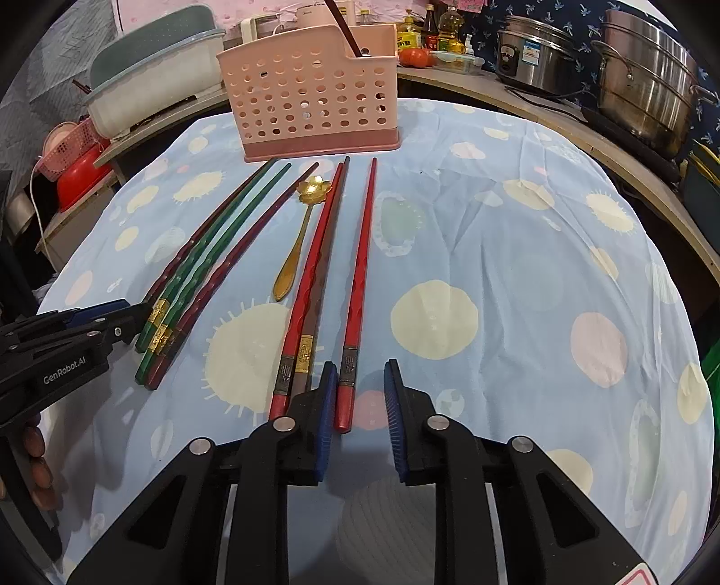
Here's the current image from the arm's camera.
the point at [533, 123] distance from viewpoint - 31.7 cm
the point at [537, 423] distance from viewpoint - 10.4 cm
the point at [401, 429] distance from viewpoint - 7.5 cm
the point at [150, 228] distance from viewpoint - 22.2 cm
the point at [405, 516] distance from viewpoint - 8.7 cm
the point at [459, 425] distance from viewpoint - 7.2 cm
